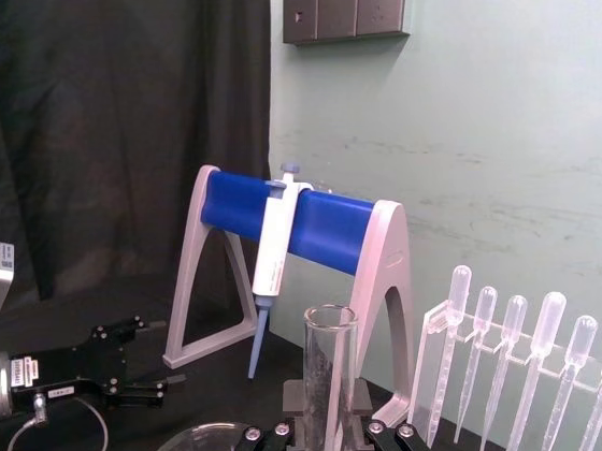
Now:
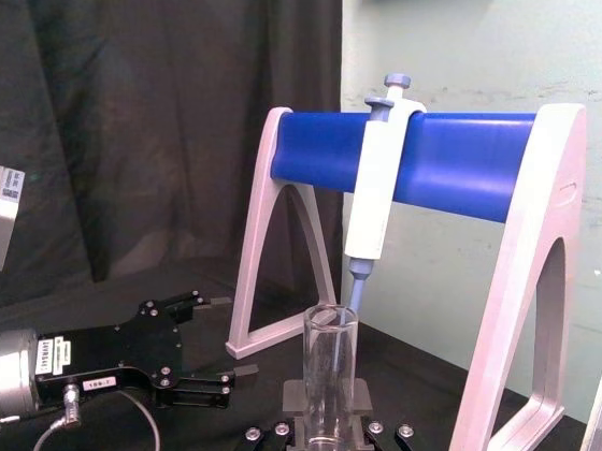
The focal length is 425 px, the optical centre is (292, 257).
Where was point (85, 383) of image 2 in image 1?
[50, 392]
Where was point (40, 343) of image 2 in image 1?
[12, 362]
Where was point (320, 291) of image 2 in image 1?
[245, 309]
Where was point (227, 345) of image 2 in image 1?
[164, 357]
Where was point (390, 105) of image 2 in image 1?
[284, 187]
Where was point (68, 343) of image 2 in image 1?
[35, 361]
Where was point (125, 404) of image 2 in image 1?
[77, 408]
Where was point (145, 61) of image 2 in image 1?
[93, 103]
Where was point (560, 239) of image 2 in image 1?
[394, 287]
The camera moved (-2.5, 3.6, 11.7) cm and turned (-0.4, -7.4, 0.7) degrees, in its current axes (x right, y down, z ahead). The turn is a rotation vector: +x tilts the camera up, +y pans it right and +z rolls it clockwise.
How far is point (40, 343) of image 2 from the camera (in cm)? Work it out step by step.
Same point in image 1: (12, 362)
Lens distortion: small
With the camera's turn undone = (12, 362) rotated by (0.4, 7.4, -0.7) degrees = (86, 354)
Parallax in x = 86 − 40 = 46 px
Pixels from centre = 86 − 292 = -206 px
Depth = (focal length × move right − pixels from centre × move ahead) / parallax = (425 × (-2.5) − (-206) × 11.7) / 46 = (-1062.5 − (-2410.2)) / 46 = 1347.7 / 46 = 29.3 cm
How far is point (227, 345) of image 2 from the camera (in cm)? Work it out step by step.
Same point in image 1: (164, 357)
Lens distortion: small
With the camera's turn undone = (164, 357) rotated by (0.4, 7.4, -0.7) degrees = (223, 352)
Parallax in y = 352 − 345 = 7 px, too small to triangulate
Estimated depth ≈ 50.4 cm
